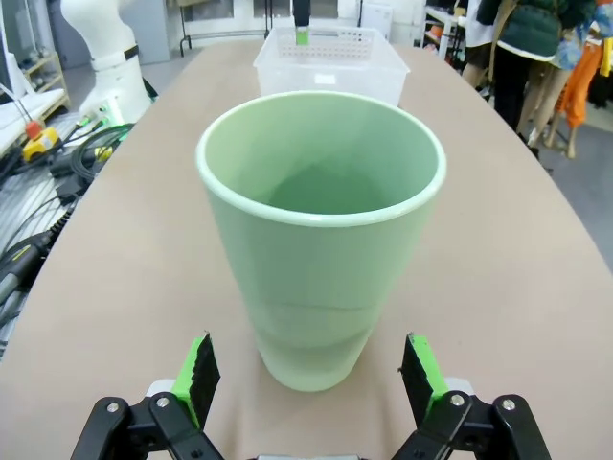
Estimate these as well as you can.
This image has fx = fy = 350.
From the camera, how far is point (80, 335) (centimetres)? 22.8
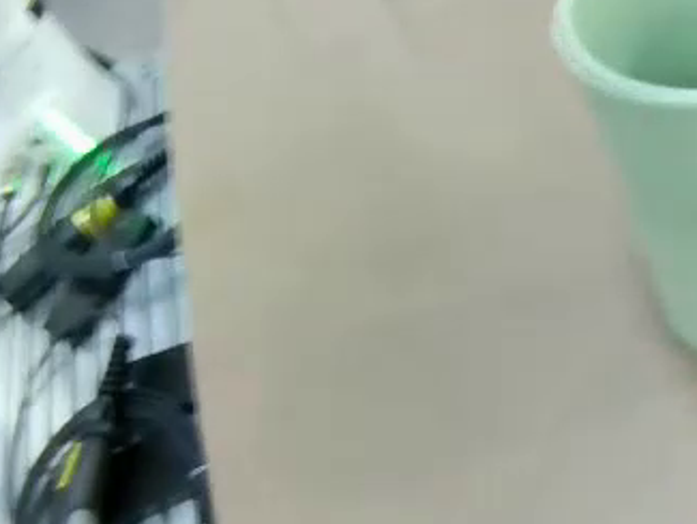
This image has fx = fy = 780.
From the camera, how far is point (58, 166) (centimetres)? 83.5
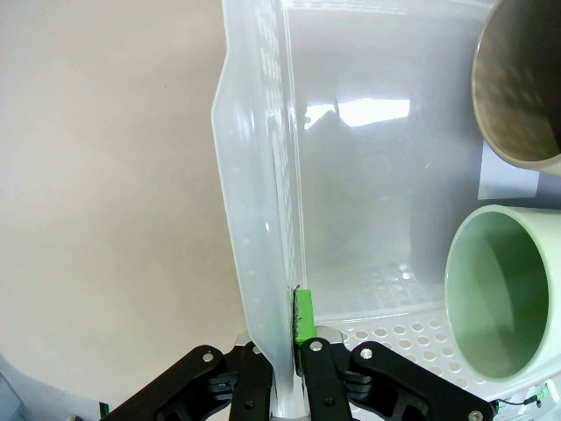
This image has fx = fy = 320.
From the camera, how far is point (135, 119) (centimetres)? 16.6
